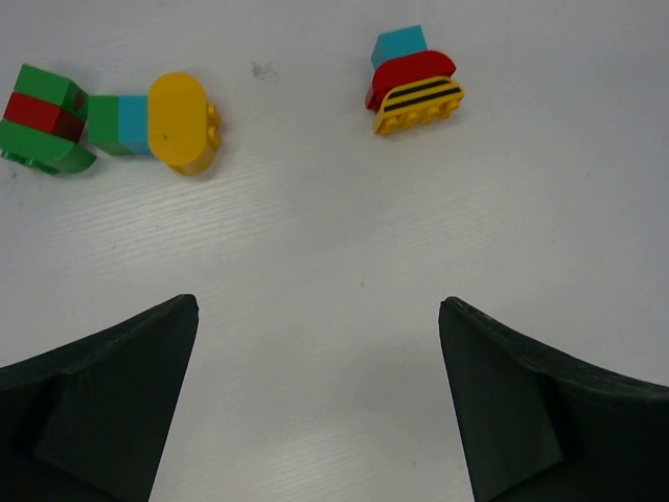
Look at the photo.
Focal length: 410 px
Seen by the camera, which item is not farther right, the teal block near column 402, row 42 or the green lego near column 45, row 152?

the green lego

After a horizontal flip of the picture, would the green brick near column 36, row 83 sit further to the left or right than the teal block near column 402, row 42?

right

